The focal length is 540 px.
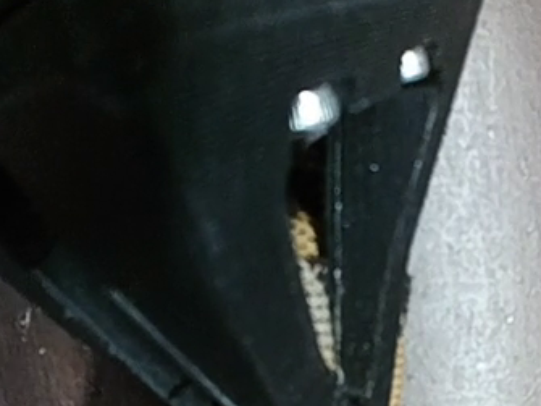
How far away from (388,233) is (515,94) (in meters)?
0.066

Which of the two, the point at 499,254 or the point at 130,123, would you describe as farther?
the point at 499,254

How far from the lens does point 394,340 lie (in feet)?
0.257

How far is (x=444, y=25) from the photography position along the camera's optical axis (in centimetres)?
6.5

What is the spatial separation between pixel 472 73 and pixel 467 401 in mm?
75

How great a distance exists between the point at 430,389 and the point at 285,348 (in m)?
0.069

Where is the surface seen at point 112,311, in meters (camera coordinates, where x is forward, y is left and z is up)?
(0.070, 0.021, -0.014)

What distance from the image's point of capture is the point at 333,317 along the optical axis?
0.250 feet

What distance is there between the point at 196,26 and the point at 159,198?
12mm

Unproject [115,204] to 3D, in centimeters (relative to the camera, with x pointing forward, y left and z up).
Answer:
(3.9, 1.1, 0.0)

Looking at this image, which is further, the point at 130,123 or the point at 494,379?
the point at 494,379

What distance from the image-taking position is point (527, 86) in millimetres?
118

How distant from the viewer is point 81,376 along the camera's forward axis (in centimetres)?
10.5

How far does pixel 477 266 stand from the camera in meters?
0.112

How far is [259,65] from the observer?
0.038 m

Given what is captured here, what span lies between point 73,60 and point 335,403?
0.052 meters

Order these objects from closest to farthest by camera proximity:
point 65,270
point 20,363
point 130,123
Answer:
point 130,123, point 65,270, point 20,363

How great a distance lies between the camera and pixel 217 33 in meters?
0.035

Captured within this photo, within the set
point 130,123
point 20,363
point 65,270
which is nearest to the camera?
point 130,123

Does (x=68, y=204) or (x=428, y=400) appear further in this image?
(x=428, y=400)

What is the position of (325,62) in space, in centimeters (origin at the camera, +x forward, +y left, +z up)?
(4.5, -0.4, 1.2)

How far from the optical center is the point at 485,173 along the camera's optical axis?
115 millimetres
